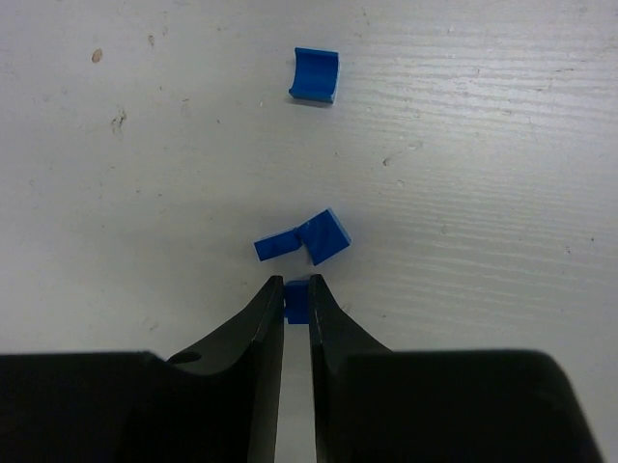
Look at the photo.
Please report the distance between the lens and the tiny blue brick seen at (295,298).
a) 28.7 inches
b) 6.0 inches
c) 13.1 inches
-> b
Please report the distance between the lens and point (376,20).
a) 9.5 inches
b) 5.4 inches
c) 16.8 inches
-> b
Please report the distance between the lens and point (472,250).
a) 5.7 inches
b) 25.9 inches
c) 15.6 inches
d) 9.4 inches
-> a
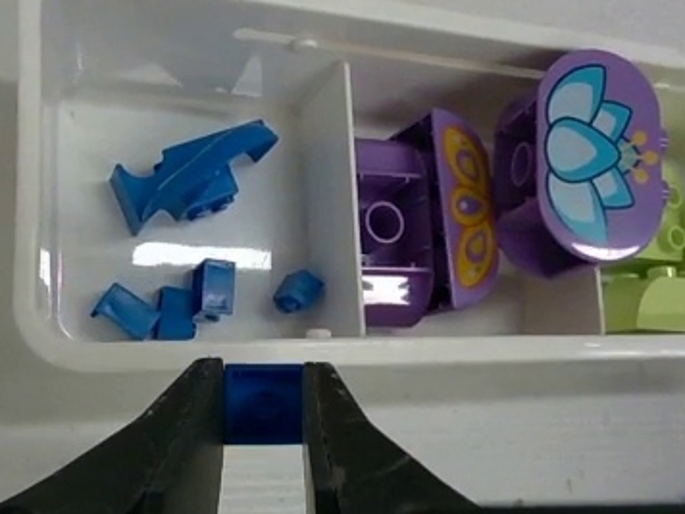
Please report the distance between the lens and the small blue brick seen at (262,397).
a) 5.5 inches
b) 3.0 inches
c) 18.7 inches
d) 10.2 inches
-> a
Please report the distance between the lens and point (670,297).
a) 10.5 inches
b) 5.3 inches
-> a
Please report the distance between the lens and point (622,79).
a) 29.2 inches
b) 16.1 inches
c) 8.9 inches
-> c
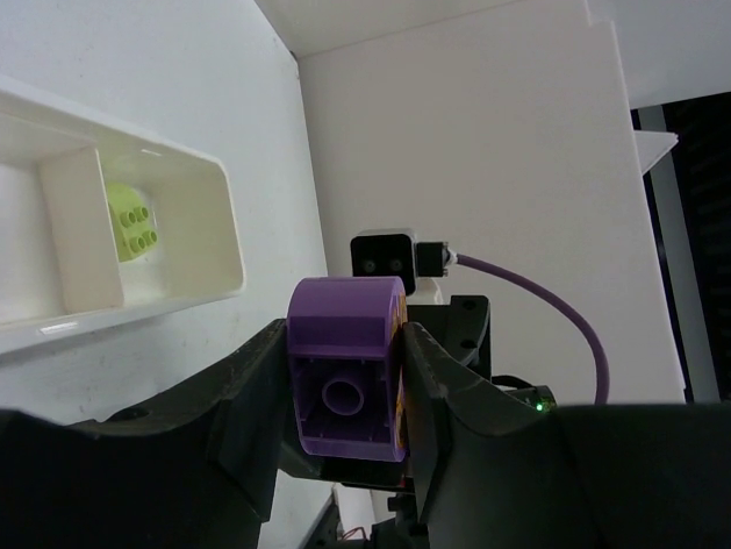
Please report the distance between the lens and the purple brick seen at (345,384).
a) 5.6 inches
b) 2.7 inches
c) 11.6 inches
d) 24.0 inches
-> a
Please report the distance between the lens and point (385,301).
a) 3.4 inches
b) 2.2 inches
c) 1.4 inches
d) 5.3 inches
-> d
Please report the distance between the lens and the white tray seen at (223,233).
a) 1.9 inches
b) 13.1 inches
c) 3.6 inches
d) 6.9 inches
-> b
